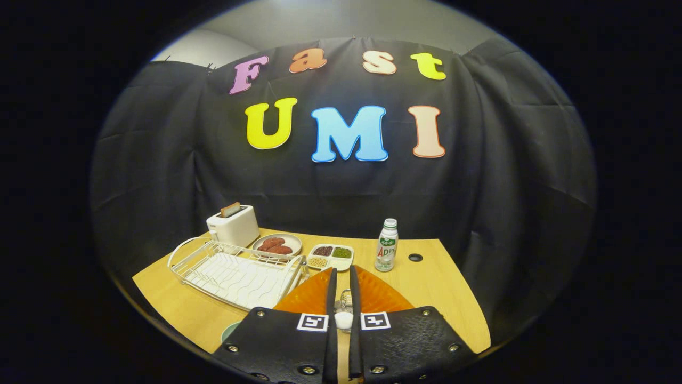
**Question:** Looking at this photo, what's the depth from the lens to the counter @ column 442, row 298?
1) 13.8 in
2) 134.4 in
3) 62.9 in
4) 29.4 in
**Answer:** 1)

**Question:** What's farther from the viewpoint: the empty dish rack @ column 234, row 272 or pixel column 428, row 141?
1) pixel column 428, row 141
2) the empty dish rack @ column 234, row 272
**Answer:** 1)

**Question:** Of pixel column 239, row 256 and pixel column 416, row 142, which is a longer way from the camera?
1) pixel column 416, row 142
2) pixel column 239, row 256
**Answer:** 1)

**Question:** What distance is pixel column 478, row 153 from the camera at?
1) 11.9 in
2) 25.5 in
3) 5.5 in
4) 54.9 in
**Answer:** 2)

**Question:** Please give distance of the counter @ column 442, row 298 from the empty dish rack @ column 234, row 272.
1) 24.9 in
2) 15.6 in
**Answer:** 1)

